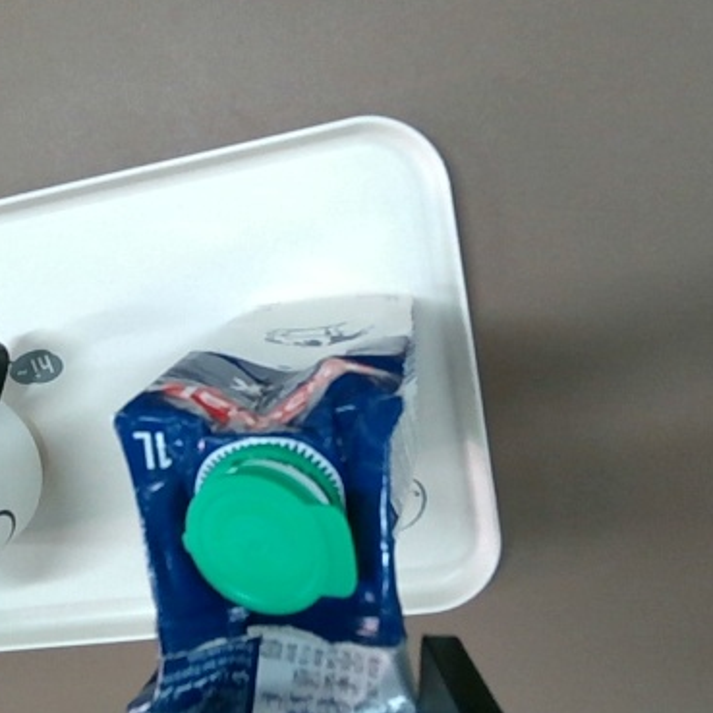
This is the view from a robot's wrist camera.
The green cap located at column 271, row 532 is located 0.036 metres from the end effector's fingertips.
